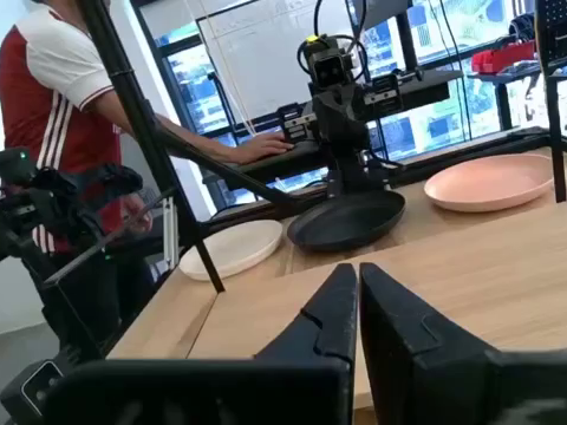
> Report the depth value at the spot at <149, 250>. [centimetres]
About 83.5 centimetres
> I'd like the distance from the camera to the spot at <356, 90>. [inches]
About 22.2 inches
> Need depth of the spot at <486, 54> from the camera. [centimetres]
About 259.3 centimetres
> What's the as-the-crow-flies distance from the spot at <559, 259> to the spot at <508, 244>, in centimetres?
About 6.0 centimetres
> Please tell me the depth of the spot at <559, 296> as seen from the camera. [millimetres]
About 320 millimetres
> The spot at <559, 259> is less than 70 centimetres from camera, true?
Yes
